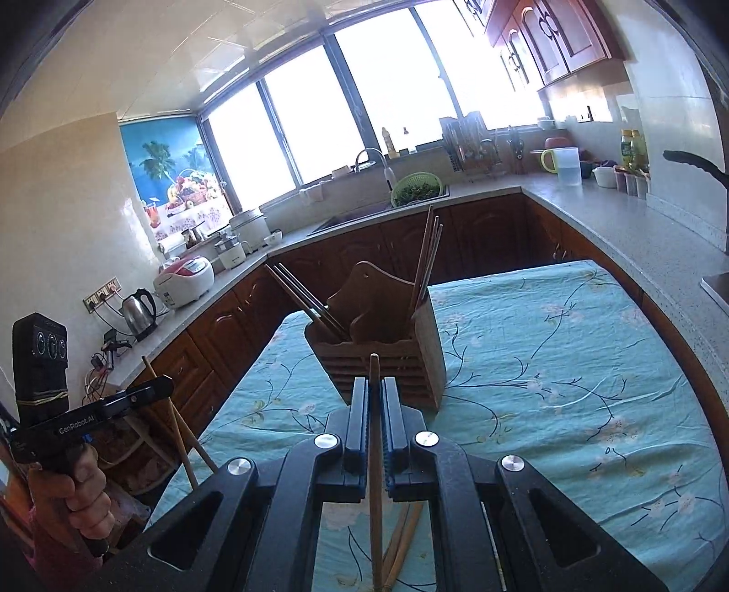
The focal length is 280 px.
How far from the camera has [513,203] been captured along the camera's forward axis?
1.06 metres

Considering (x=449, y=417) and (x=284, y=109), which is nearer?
(x=449, y=417)

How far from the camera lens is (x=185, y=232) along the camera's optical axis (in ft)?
5.25

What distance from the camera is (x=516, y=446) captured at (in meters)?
0.23

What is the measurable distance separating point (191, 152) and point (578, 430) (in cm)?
263.8

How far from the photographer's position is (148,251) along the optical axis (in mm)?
1315

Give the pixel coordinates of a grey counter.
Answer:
(617, 228)

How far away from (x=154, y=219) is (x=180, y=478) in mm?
1752

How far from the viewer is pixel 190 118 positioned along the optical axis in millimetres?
1739

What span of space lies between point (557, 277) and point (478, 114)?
53.32 inches

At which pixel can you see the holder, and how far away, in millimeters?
(388, 360), 295 millimeters

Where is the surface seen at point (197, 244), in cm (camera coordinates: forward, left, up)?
(161.7, 110.6, 35.7)

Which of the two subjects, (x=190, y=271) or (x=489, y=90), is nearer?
(x=190, y=271)

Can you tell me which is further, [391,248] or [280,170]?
[280,170]

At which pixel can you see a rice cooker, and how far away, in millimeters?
[184,280], 1121 millimeters

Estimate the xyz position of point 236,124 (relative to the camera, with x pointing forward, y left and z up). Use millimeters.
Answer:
(1930, 1112, 1503)

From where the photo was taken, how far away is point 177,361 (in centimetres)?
92.1

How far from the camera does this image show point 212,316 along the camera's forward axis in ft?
3.76

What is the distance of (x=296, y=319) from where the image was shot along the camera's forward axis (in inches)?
26.83

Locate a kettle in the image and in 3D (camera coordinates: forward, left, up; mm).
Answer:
(139,312), at (1008, 1058, -60)

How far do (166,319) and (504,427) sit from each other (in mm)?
1423
